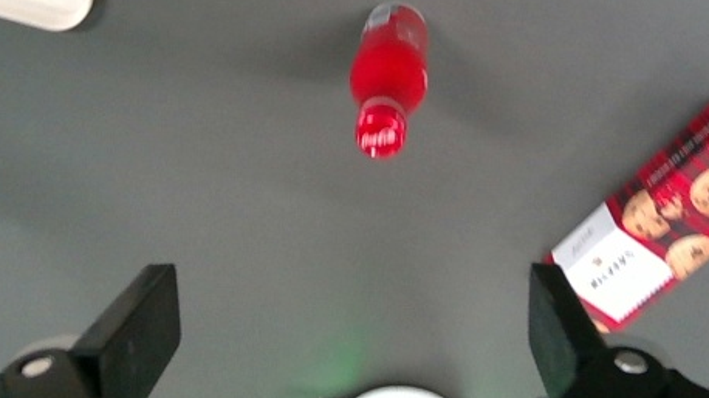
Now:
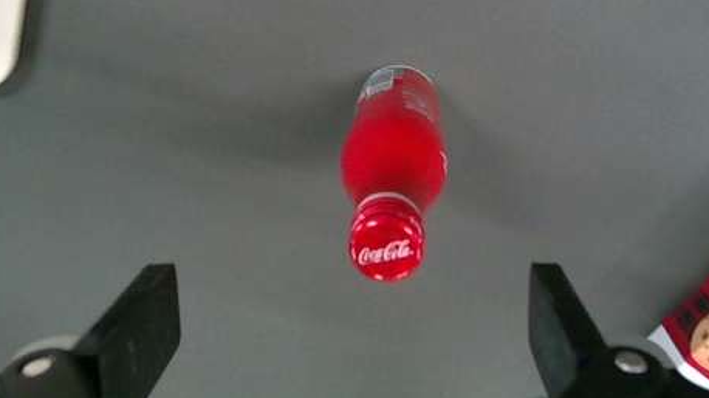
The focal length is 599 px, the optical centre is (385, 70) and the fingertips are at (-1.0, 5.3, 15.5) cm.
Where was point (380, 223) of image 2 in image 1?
[376, 120]
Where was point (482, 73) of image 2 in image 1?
[461, 7]
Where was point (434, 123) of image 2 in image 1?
[419, 48]
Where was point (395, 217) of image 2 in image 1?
[386, 116]
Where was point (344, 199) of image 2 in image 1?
[350, 102]
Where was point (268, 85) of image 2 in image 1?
[291, 18]
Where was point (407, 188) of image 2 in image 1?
[396, 96]
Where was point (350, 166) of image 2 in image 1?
[356, 78]
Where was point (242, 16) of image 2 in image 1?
out of view
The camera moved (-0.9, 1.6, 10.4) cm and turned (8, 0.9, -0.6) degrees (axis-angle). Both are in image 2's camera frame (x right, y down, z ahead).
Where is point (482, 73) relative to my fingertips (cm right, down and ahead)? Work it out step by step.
Match in image 1: (461, 7)
Lens distortion: small
Corrected for the turn = (461, 7) rotated by (-8, -0.9, 0.6) degrees = (451, 92)
Parallax in x = 451 − 482 = -31 px
Pixels from centre = 451 − 385 = 66 px
Depth = (focal length × move right − pixels from centre × move ahead) ÷ parallax = (599 × (-0.9) − 66 × 10.4) ÷ (-31) = (-539.1 − 686.4) ÷ (-31) = -1225.5 ÷ (-31) = 39.5 cm
Right of the camera = (x − centre x) × depth ÷ focal length = (482 − 385) × 39.5 ÷ 599 = 6.4 cm
Down from the camera = (y − centre y) × depth ÷ focal length = (73 − 70) × 39.5 ÷ 599 = 0.2 cm
From the fingertips = (right, down, depth) − fingertips = (6.4, 0.2, 39.5) − (-1.0, 5.3, 15.5) = (7.4, -5.1, 24.0) cm
If I closed now, would that point be between the fingertips? no
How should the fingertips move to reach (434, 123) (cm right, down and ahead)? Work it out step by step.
Match in image 1: (419, 48)
Lens distortion: small
Corrected for the turn = (419, 48) rotated by (-8, -0.9, 0.6) degrees = (409, 132)
Parallax in x = 409 − 434 = -25 px
Pixels from centre = 409 − 385 = 24 px
Depth = (focal length × move right − pixels from centre × move ahead) ÷ parallax = (599 × (-0.9) − 24 × 10.4) ÷ (-25) = (-539.1 − 249.6) ÷ (-25) = -788.7 ÷ (-25) = 31.5 cm
Right of the camera = (x − centre x) × depth ÷ focal length = (434 − 385) × 31.5 ÷ 599 = 2.6 cm
Down from the camera = (y − centre y) × depth ÷ focal length = (123 − 70) × 31.5 ÷ 599 = 2.8 cm
From the fingertips = (right, down, depth) − fingertips = (2.6, 2.8, 31.5) − (-1.0, 5.3, 15.5) = (3.6, -2.5, 16.0) cm
If I closed now, would that point be between the fingertips? no
